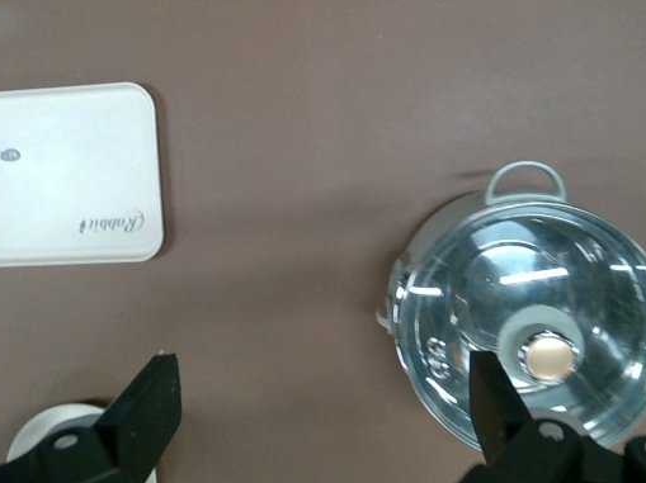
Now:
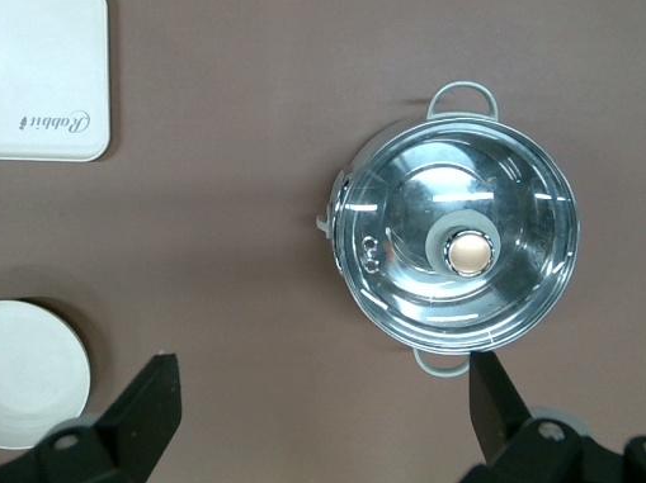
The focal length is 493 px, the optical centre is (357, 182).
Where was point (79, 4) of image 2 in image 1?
[129, 108]
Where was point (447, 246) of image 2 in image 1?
[523, 349]
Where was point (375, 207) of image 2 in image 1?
[437, 293]
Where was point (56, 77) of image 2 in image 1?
[110, 180]
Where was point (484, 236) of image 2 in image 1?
[564, 339]
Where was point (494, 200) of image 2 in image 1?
[568, 279]
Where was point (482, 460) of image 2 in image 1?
on the gripper
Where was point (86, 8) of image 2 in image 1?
[136, 110]
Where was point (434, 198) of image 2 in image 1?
[501, 278]
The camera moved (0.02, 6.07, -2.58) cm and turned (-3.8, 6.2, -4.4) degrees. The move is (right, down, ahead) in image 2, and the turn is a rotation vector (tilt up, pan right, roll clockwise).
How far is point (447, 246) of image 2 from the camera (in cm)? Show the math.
Same point in image 1: (523, 349)
Lens distortion: small
With the camera's turn undone = (523, 349) rotated by (3.8, -6.2, 4.4) degrees = (452, 319)
Shift in y = 319 - 246 = 73 px
Pixels from centre = 319 - 182 = 137 px
Depth = (focal length * move down - pixels from centre * move ahead) / shift = (493 * 6.07 - 137 * (-2.58)) / 73 = (2992.51 - (-353.46)) / 73 = 3345.97 / 73 = 45.8 cm
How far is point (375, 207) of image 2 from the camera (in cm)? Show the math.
Same point in image 1: (437, 293)
Lens distortion: small
With the camera's turn undone = (437, 293) rotated by (3.8, -6.2, 4.4) degrees = (375, 262)
Shift in y = 262 - 207 = 55 px
Pixels from centre = 262 - 182 = 80 px
Depth = (focal length * move down - pixels from centre * move ahead) / shift = (493 * 6.07 - 80 * (-2.58)) / 55 = (2992.51 - (-206.4)) / 55 = 3198.91 / 55 = 58.2 cm
